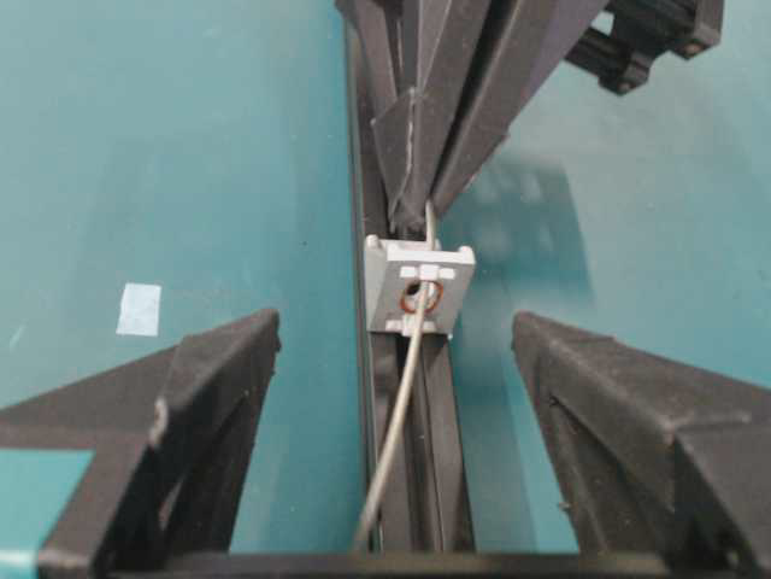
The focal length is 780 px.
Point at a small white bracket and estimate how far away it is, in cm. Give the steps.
Pixel: (398, 264)
Edge pixels: (411, 332), (421, 241)
Span in the image = sqrt((421 - 411)^2 + (332 - 241)^2) = 92 px
True span: about 2.1 cm
Depth = focal length * true span / span in the image = 780 * 2.1 / 92 = 17.8 cm
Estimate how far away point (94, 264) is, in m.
0.229
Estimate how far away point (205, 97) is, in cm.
28.1
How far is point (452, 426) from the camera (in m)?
0.174
